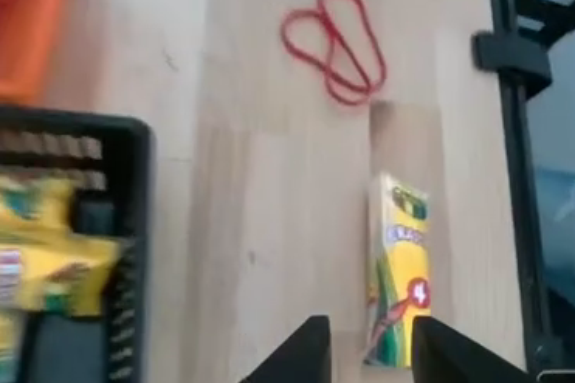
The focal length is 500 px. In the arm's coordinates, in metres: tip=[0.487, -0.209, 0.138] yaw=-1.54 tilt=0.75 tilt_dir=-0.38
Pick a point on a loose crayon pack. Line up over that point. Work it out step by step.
Loose crayon pack: at (394, 273)
Going straight down, the gripper lands at: (245, 375)
Error right in the picture ~ 0.060 m
Error up in the picture ~ 0.046 m
Picture right, in the arm's axes = (cos(yaw), sin(yaw)) = (cos(-1.54), sin(-1.54)) = (0.031, -1.000)
Picture up, in the arm's axes = (-sin(yaw), cos(yaw)) = (1.000, 0.031)
Move = error right * picture right + error up * picture up = 0.060 * (0.031, -1.000) + 0.046 * (1.000, 0.031) = (0.048, -0.059) m
Target = tip + move = (0.487, -0.209) + (0.048, -0.059) = (0.535, -0.268) m
Length of the move = sqrt(0.048**2 + (-0.059)**2) = 0.076 m
Lined up already (within 0.02 m)? 0.076 >= 0.02, so no
